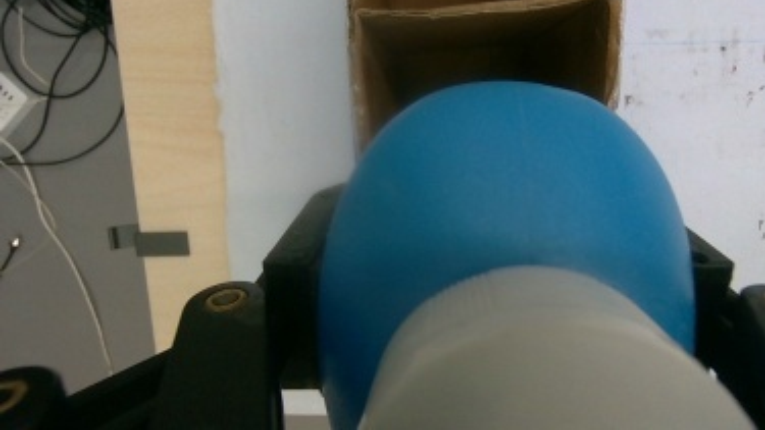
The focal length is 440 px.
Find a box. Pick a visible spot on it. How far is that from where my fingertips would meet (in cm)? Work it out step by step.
Where the fingertips would meet: pixel (470, 215), depth ≈ 11.4 cm
Box: pixel (472, 11), depth ≈ 16.5 cm
Forward = object depth − fingertip depth = 16.5 − 11.4 = 5.1 cm
Right of the fingertips ≈ 0.5 cm
Down from the fingertips ≈ -7.3 cm
Total distance = √(forward² + right² + down²) = √(5.1² + 0.5² + (-7.3)²) = 8.9 cm
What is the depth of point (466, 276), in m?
0.07
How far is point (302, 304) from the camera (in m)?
0.08
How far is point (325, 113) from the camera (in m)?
0.34
